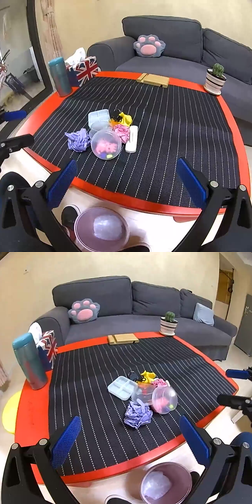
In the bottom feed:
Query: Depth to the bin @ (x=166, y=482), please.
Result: I'd say 39.8 cm.
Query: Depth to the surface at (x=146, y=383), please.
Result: I'd say 30.2 cm.
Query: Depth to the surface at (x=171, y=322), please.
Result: I'd say 53.2 cm.
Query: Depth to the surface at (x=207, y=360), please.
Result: I'd say 42.6 cm.
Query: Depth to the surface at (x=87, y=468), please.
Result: I'd say 15.0 cm.
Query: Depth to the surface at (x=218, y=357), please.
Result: I'd say 130.4 cm.
